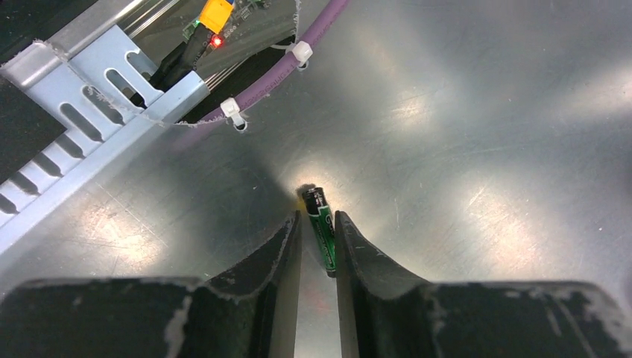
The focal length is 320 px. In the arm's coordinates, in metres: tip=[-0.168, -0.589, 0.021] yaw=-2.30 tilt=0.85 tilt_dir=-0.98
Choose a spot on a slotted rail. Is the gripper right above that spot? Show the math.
Slotted rail: pixel (97, 97)
Going straight down, the gripper lands at: (316, 220)
Gap right in the picture ≈ -0.089 m
Gap up in the picture ≈ 0.055 m
Picture right, in the arm's axes = (cos(yaw), sin(yaw)) = (cos(-2.30), sin(-2.30)) = (-0.666, -0.746)
Picture up, in the arm's axes = (-sin(yaw), cos(yaw)) = (0.746, -0.666)
Move = gap right × picture right + gap up × picture up = -0.089 × (-0.666, -0.746) + 0.055 × (0.746, -0.666) = (0.100, 0.030) m
New position = tip + move = (-0.168, -0.589) + (0.100, 0.030) = (-0.068, -0.559) m
Distance to move = √(0.100² + 0.030²) = 0.104 m
Lined up (within 0.02 m)? 0.104 ≥ 0.02, so no
